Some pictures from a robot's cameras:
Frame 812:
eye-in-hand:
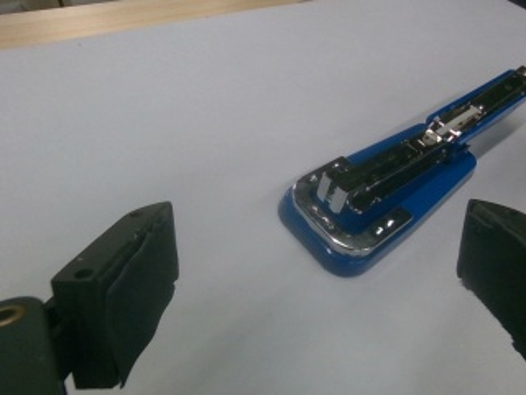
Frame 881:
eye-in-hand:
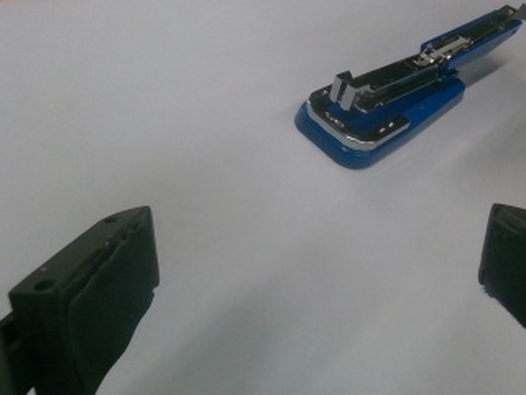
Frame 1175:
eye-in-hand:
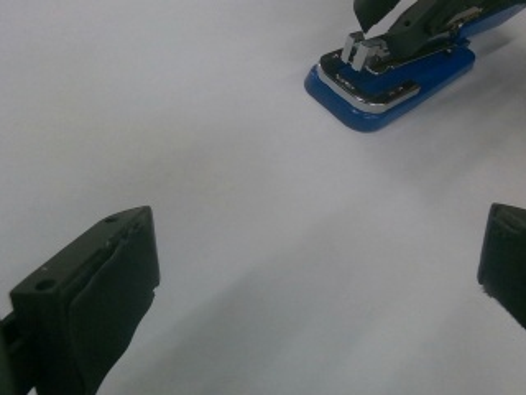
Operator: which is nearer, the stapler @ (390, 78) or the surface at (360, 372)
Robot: The surface at (360, 372)
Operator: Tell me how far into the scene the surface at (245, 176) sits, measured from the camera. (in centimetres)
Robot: 18 cm
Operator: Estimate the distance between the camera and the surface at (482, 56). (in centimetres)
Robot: 27 cm
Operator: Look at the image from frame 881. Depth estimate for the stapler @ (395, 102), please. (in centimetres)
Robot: 22 cm
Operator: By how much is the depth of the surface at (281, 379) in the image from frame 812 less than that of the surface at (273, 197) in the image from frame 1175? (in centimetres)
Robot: 3 cm
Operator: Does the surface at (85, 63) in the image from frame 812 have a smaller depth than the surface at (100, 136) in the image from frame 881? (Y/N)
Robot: N
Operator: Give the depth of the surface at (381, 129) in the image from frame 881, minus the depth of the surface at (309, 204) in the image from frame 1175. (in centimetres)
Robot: 3 cm
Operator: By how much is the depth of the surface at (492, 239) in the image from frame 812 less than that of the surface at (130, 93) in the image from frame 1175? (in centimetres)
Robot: 12 cm
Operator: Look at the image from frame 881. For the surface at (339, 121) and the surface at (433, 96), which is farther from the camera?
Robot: The surface at (433, 96)
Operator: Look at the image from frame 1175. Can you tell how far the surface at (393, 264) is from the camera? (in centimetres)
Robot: 15 cm
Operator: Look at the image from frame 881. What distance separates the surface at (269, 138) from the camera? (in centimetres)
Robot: 21 cm
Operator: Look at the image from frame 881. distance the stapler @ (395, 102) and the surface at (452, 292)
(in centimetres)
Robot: 12 cm
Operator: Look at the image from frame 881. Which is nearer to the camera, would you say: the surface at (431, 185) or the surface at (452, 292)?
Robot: The surface at (452, 292)
